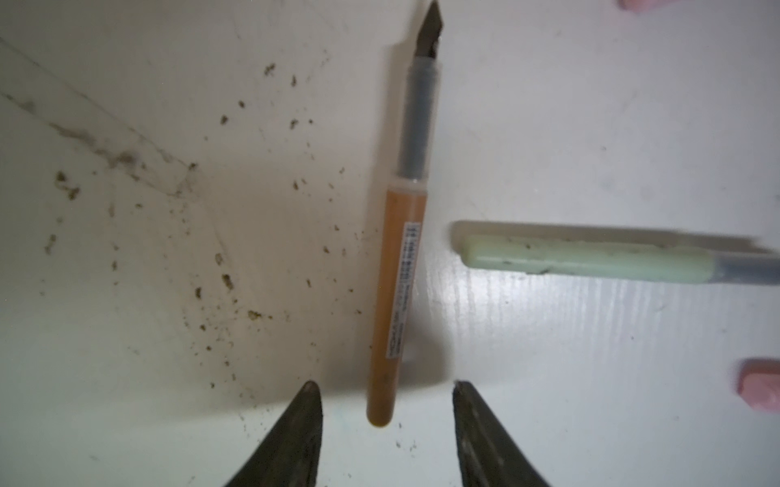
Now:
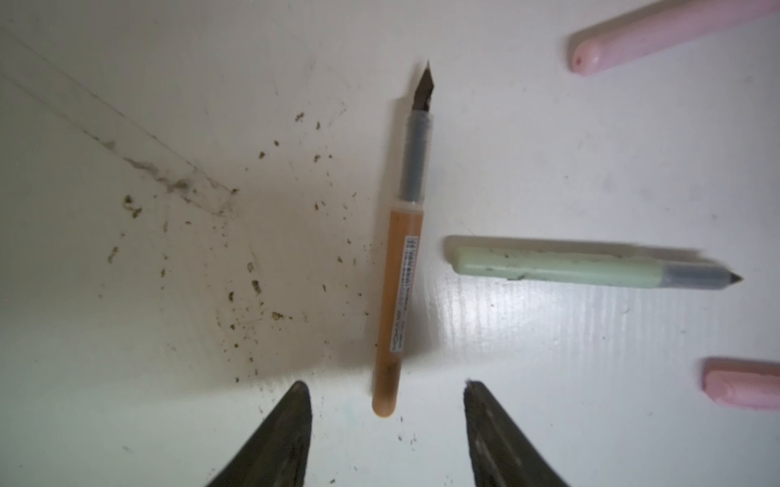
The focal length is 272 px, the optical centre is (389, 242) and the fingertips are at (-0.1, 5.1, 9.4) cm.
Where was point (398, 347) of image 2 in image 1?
[396, 352]
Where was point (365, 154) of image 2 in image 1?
[354, 117]
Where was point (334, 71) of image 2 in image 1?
[312, 5]
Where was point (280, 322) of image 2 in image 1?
[258, 321]
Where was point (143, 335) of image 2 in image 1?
[99, 337]
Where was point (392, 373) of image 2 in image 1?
[388, 379]
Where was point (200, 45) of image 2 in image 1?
out of view
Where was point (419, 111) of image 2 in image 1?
[423, 59]
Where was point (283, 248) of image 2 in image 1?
[257, 236]
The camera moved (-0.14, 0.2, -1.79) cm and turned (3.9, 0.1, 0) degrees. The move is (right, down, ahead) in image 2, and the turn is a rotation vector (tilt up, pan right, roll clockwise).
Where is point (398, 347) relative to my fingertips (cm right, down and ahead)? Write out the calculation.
In image 1: (396, 352)
Lens distortion: small
Without the rotation = (396, 352) rotated by (-3.9, -0.1, 0) degrees = (396, 374)
Shift in y = 374 - 347 = 27 px
Pixels from centre = 374 - 242 = 132 px
Depth = (focal length * move down - pixels from centre * move ahead) / shift = (272 * 0.2 - 132 * (-1.79)) / 27 = (54.4 - (-236.28)) / 27 = 290.68 / 27 = 10.8 cm
Right of the camera ~ 0.4 cm
Down from the camera ~ 3.9 cm
Offset = (right, down, depth) - fingertips = (0.4, 3.9, 10.8) - (-0.1, 5.1, 9.4) = (0.5, -1.2, 1.4) cm
Between the fingers? no
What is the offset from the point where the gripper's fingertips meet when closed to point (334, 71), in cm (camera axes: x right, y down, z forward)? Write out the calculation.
In image 1: (312, 5)
Lens distortion: small
Without the rotation = (312, 5) rotated by (-3.9, -0.1, 0) degrees = (316, 36)
Shift in y = 36 - 71 = -35 px
Pixels from centre = 36 - 242 = -206 px
Depth = (focal length * move down - pixels from centre * move ahead) / shift = (272 * 0.2 - (-206) * (-1.79)) / (-35) = (54.4 - 368.74) / (-35) = -314.34 / (-35) = 9.0 cm
Right of the camera ~ -1.8 cm
Down from the camera ~ -5.3 cm
Offset = (right, down, depth) - fingertips = (-1.8, -5.3, 9.0) - (-0.1, 5.1, 9.4) = (-1.7, -10.4, -0.4) cm
Between the fingers? no
